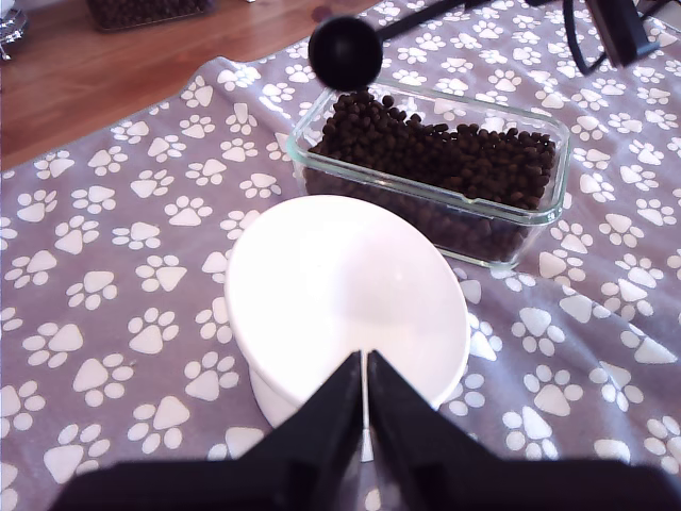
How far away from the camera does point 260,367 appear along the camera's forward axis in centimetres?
20.5

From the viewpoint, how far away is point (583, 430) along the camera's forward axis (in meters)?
0.28

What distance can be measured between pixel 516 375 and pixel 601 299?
0.09 m

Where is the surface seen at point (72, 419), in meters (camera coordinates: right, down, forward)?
(-0.153, 0.088, 0.269)

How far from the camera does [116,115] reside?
1.453 ft

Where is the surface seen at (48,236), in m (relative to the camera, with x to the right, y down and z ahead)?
(-0.216, -0.018, 0.349)

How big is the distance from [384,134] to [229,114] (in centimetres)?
15.9

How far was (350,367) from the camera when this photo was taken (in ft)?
0.39

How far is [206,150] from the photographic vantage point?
415mm

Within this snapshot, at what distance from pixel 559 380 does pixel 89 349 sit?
0.29 m

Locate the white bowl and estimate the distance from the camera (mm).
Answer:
(341,286), 281 mm

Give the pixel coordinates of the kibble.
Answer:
[446,154]

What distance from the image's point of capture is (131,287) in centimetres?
32.5

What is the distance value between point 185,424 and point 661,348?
0.949 ft

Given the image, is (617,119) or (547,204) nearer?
(547,204)

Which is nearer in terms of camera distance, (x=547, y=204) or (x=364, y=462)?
(x=364, y=462)

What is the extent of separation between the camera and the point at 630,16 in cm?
23.4

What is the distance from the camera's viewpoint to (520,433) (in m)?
0.27

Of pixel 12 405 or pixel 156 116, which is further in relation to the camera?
pixel 156 116
